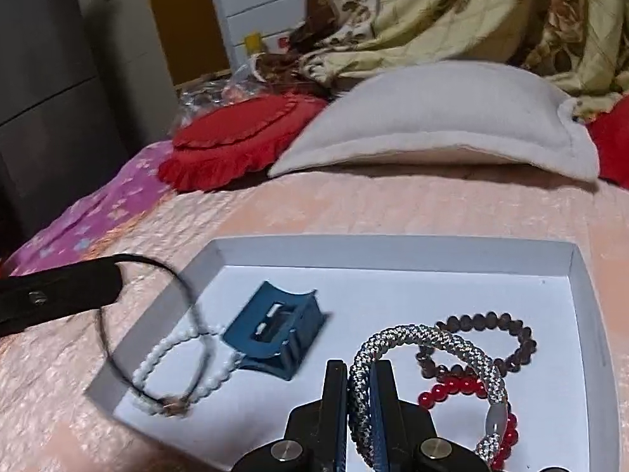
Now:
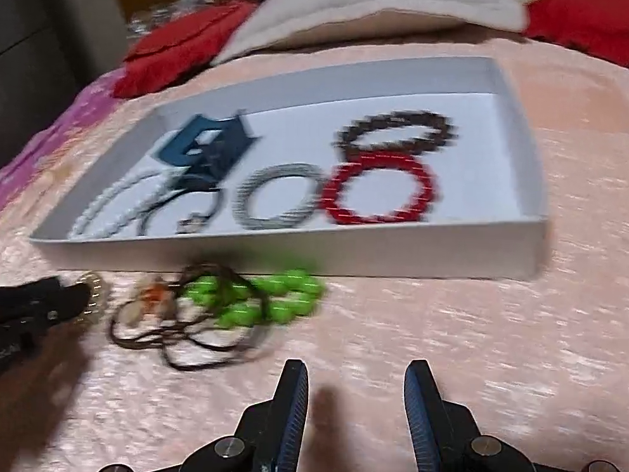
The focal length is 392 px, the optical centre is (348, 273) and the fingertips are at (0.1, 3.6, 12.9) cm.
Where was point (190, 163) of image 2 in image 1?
[261, 352]
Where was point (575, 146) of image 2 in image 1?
out of view
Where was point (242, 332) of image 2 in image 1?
out of view
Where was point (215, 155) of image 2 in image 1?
[287, 340]
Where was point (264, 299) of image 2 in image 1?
out of view
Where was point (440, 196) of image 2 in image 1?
[521, 439]
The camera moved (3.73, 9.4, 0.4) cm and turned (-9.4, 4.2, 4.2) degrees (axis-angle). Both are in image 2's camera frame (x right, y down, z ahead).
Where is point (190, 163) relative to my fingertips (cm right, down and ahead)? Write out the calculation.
Same point in image 1: (261, 352)
Lens distortion: too large to triangulate
Depth: about 24.7 cm
Right of the camera: about -10.9 cm
Down from the camera: about -7.6 cm
Offset = (right, down, depth) - fingertips = (-10.9, -7.6, 24.7) - (0.1, 3.6, 12.9) = (-11.0, -11.2, 11.8) cm
Is that point where the fingertips would close? no
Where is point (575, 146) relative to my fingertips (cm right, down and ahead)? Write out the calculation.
Same point in image 1: out of view, so can't triangulate
Depth: about 21.5 cm
Right of the camera: about 14.8 cm
Down from the camera: about -8.3 cm
Offset = (right, down, depth) - fingertips = (14.8, -8.3, 21.5) - (0.1, 3.6, 12.9) = (14.7, -11.9, 8.6) cm
Is that point where the fingertips would close? no
